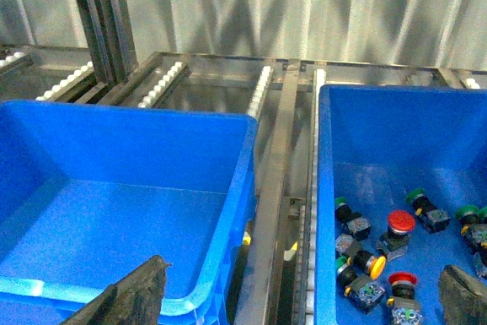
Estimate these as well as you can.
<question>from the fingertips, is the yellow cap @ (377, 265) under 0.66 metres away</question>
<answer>Yep</answer>
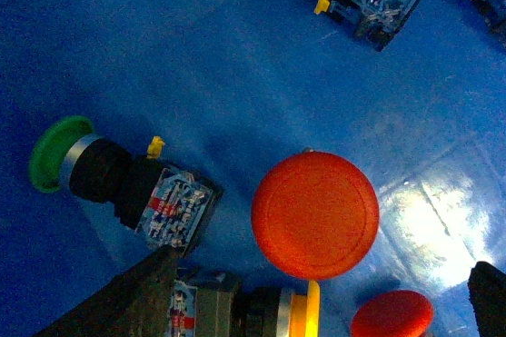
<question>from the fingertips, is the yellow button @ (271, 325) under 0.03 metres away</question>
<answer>Nope</answer>
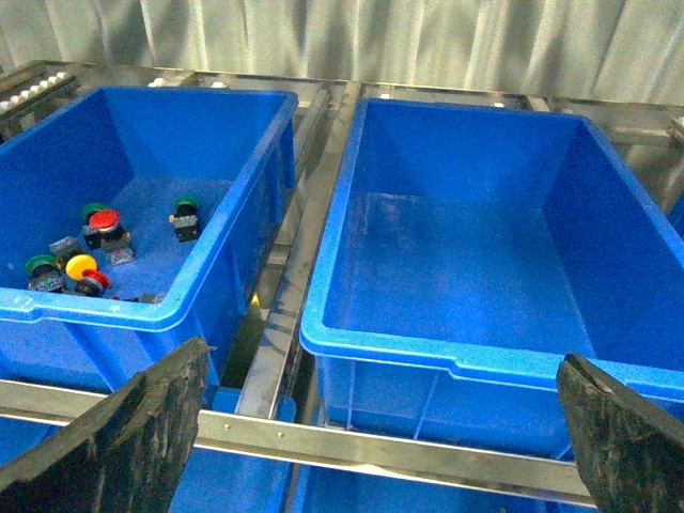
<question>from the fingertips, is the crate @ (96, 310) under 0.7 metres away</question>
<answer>Yep</answer>
